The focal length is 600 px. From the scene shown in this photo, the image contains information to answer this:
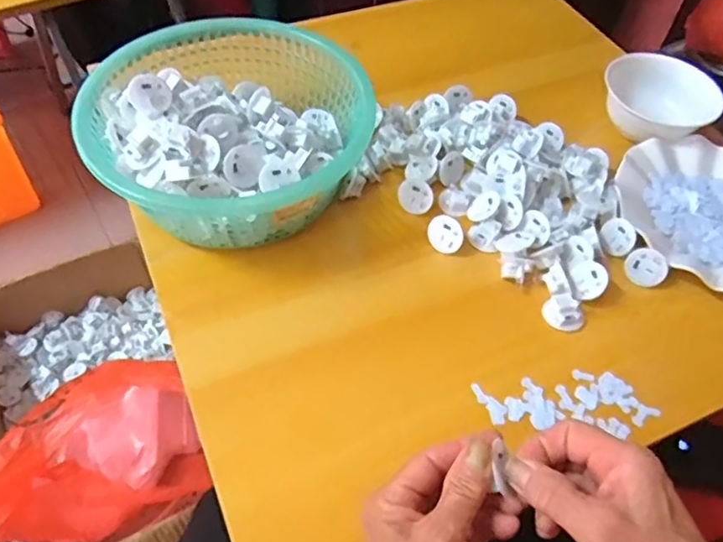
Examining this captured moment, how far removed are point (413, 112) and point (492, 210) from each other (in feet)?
0.481

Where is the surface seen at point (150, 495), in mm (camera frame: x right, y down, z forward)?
(-242, 258, 687)

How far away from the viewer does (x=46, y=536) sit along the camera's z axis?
0.653m

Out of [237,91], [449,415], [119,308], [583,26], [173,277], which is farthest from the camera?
[119,308]

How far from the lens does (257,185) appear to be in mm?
477

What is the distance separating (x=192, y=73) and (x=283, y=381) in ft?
1.068

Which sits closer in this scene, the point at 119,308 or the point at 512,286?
the point at 512,286

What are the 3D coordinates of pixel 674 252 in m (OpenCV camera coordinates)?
(0.280, -0.017, 0.536)

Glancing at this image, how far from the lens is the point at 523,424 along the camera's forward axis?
1.425ft

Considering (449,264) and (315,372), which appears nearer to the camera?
(315,372)

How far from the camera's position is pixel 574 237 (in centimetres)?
51.5

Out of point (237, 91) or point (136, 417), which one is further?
point (136, 417)

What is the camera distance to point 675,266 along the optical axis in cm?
50.7

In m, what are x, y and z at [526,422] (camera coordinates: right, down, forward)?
(0.119, 0.110, 0.435)

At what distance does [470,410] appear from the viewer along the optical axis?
448 mm

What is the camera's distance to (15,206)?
1.167 m

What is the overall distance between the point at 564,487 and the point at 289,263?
283mm

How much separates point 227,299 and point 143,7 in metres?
0.895

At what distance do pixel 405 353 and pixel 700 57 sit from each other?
0.920m

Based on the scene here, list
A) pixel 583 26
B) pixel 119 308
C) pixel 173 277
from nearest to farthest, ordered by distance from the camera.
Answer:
1. pixel 173 277
2. pixel 583 26
3. pixel 119 308

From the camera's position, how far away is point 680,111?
644mm

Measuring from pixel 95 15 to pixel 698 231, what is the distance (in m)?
1.061

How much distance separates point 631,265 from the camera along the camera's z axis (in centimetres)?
51.7
